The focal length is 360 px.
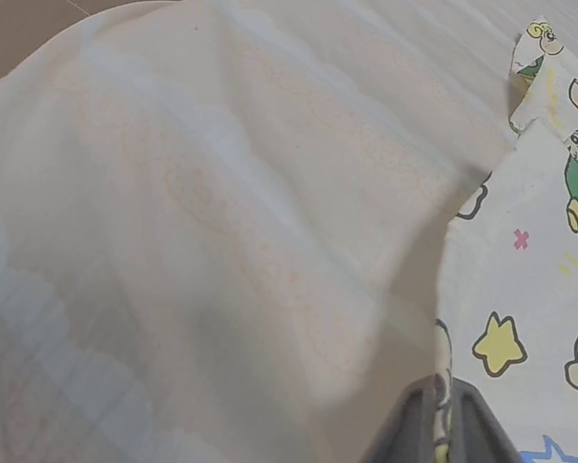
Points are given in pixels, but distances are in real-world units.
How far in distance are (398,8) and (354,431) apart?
272 millimetres

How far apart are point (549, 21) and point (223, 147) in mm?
521

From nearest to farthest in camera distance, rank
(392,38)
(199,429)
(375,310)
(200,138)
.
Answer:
(199,429) < (375,310) < (200,138) < (392,38)

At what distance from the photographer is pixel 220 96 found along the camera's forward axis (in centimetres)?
14.6

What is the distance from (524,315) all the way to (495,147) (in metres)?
0.110

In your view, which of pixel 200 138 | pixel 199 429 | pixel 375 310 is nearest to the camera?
pixel 199 429

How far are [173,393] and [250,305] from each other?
3.1cm

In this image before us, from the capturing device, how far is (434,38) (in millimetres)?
224

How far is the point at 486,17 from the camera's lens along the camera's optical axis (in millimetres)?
287

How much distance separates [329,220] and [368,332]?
0.041 metres

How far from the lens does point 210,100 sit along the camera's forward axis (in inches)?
5.64

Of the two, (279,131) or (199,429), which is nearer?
(199,429)

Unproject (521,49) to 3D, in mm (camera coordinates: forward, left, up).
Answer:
(259, -203, 171)

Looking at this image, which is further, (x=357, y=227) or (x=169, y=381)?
(x=357, y=227)

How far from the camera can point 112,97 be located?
13.5cm

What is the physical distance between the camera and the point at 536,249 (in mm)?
111

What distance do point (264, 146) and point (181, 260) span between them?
0.175 ft

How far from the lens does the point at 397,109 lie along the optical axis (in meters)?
0.168

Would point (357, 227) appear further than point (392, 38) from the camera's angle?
No

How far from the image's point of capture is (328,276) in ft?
0.380

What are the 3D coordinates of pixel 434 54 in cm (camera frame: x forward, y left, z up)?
(21.1, -9.0, 12.0)

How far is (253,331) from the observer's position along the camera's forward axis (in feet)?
0.334

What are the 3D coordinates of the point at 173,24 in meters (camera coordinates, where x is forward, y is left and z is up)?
(0.170, 0.063, 0.097)
